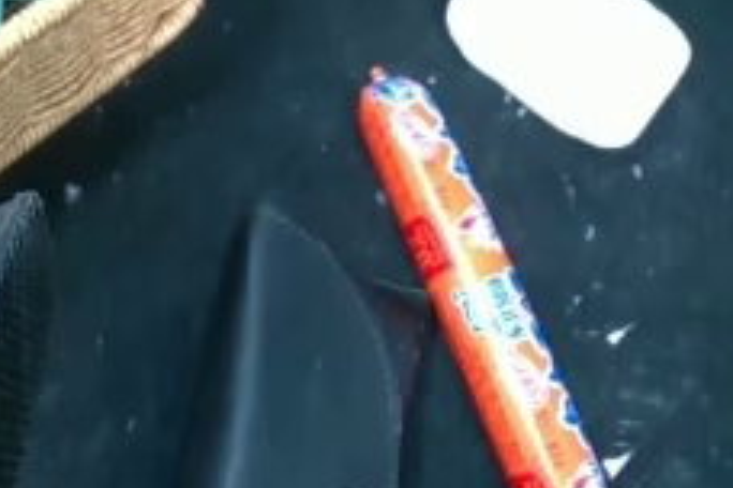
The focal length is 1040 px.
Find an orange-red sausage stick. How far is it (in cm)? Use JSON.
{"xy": [442, 210], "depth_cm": 34.1}
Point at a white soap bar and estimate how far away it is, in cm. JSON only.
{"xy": [561, 33], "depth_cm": 39.6}
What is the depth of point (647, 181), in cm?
38.8
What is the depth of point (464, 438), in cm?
33.8
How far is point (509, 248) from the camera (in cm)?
36.6
